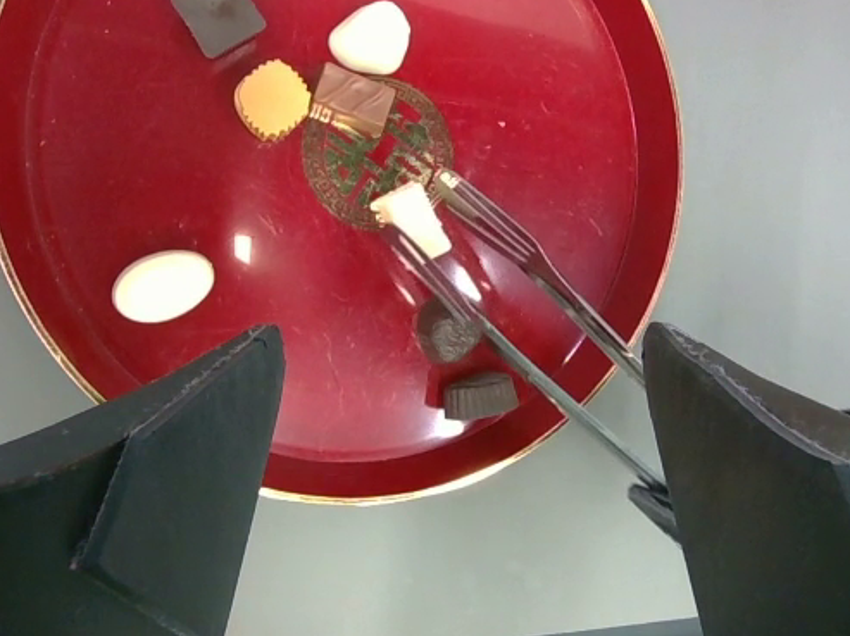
Jaw opening for the chocolate seen at column 354, row 102?
a. 1.8 cm
b. 3.3 cm
c. 1.0 cm

b.

Q: distance between the chocolate seen at column 354, row 102 and the round red plate seen at column 116, row 154?
a. 9.8 cm
b. 20.4 cm
c. 42.4 cm

a.

Quick one: depth of the round red plate seen at column 116, row 154?
a. 26.8 cm
b. 14.0 cm

a.

